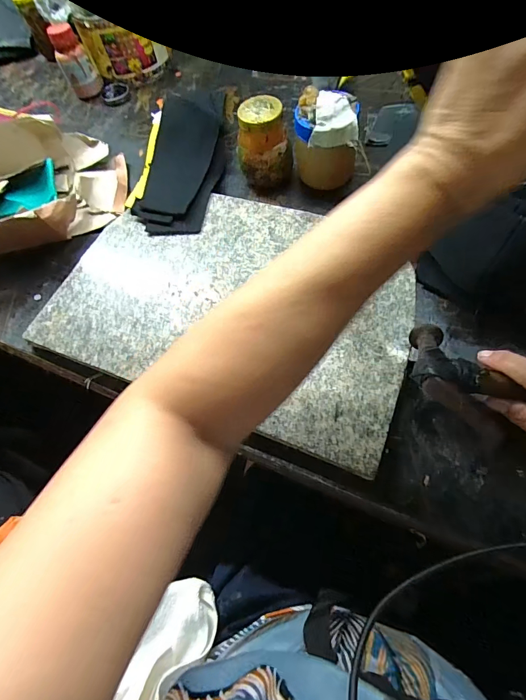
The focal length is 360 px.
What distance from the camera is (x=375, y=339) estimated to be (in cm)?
35.9

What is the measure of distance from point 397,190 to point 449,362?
0.507 feet

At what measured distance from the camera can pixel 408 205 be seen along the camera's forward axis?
20.8 centimetres

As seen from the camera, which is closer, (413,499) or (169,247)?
(413,499)

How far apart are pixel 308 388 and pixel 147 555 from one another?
0.687ft

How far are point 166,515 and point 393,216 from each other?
204 millimetres

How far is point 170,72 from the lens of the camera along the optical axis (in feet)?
2.231

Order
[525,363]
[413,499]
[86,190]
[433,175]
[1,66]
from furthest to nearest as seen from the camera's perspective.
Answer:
[1,66]
[86,190]
[413,499]
[525,363]
[433,175]

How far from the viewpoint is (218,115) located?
578 millimetres

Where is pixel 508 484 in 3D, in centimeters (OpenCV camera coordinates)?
(20.3, 11.1, 30.0)

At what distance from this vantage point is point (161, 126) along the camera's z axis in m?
0.485

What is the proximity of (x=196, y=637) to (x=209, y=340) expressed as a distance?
36.0 cm

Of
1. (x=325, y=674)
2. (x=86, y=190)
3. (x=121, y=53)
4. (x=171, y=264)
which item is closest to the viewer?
(x=325, y=674)

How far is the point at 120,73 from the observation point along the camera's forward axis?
2.108 ft

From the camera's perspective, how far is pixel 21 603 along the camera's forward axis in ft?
0.451

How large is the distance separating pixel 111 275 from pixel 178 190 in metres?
0.135

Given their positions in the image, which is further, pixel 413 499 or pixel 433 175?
pixel 413 499

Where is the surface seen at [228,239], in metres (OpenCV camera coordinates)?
(-0.043, -0.135, 0.443)

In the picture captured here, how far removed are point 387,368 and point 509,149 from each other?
0.657ft

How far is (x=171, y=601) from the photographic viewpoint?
16.21 inches

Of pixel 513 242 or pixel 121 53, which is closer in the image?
pixel 513 242

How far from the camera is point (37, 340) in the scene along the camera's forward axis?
0.408 metres

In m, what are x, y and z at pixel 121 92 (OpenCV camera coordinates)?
(-0.255, -0.463, 0.653)
